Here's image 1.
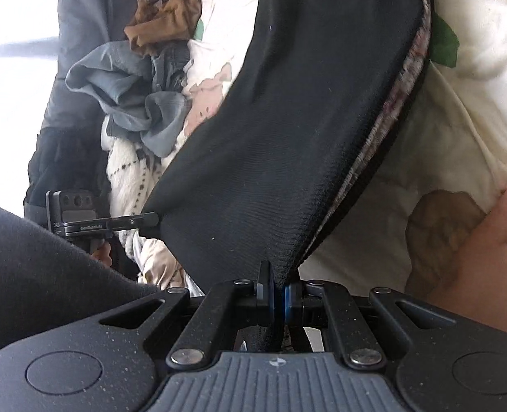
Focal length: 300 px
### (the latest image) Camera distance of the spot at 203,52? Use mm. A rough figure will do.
Maybe 602 millimeters.

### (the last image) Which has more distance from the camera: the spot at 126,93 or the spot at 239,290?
The farther one is the spot at 126,93.

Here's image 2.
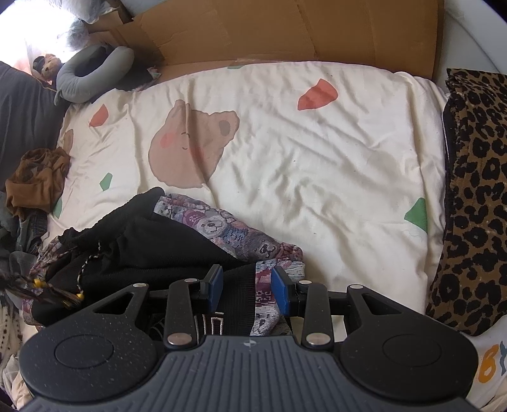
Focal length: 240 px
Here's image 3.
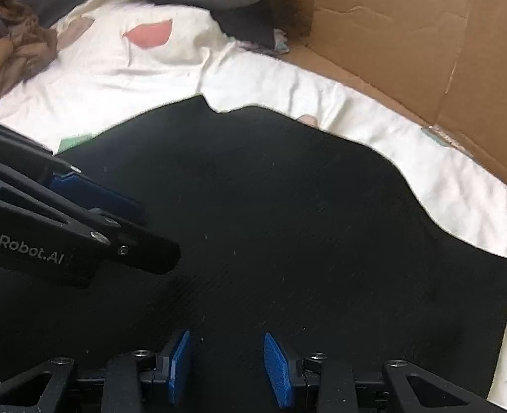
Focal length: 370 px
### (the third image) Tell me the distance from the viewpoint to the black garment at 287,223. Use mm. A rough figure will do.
201 millimeters or so.

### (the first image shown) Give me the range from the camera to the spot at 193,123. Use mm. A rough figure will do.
654 millimeters, roughly.

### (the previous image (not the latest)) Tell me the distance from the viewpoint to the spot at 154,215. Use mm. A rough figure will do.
About 296 millimeters from the camera.

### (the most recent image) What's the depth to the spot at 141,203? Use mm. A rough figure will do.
The depth is 217 millimeters.

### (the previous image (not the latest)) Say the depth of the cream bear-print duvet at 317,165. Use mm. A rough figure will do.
Close to 284 millimeters.

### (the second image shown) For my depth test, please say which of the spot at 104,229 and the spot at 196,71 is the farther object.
The spot at 196,71 lies farther out.

